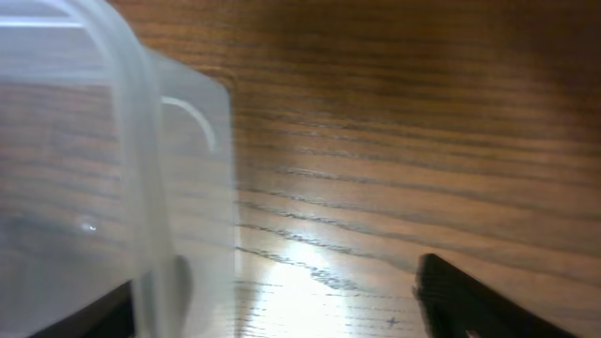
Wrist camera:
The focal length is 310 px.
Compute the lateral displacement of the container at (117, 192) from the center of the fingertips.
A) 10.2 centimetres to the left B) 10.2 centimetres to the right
A)
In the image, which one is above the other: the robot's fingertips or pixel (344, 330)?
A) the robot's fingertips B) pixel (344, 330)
A)
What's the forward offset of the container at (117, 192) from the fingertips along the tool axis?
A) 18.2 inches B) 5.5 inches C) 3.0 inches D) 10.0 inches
C)
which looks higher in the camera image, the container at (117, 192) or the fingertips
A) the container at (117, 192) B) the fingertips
A)
